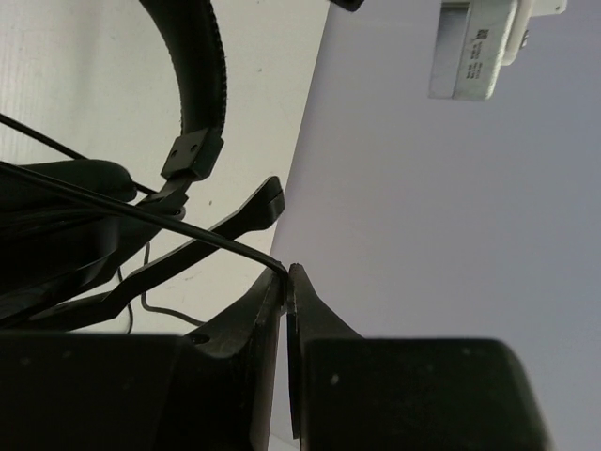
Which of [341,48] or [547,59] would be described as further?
[341,48]

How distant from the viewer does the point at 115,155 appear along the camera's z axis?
36.4 centimetres

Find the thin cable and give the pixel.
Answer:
(167, 222)

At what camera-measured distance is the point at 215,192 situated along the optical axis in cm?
52.4

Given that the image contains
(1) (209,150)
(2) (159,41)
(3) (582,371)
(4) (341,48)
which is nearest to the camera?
(1) (209,150)

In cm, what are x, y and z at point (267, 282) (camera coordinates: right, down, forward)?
(-1.1, 1.6, 11.8)

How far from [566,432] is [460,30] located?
0.66 meters

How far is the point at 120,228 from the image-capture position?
0.476 feet

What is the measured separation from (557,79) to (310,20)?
1.291 feet

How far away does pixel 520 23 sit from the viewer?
4.78 inches

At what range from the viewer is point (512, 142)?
1.835ft

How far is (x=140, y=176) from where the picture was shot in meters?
0.40

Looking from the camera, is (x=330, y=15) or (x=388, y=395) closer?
(x=388, y=395)

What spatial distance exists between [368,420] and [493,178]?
24.64 inches

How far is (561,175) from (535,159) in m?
0.04

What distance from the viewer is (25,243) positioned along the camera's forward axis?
11.6 centimetres

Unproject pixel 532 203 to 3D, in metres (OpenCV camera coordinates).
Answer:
(0.351, -0.042, 0.551)

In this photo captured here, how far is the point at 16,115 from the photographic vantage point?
279mm
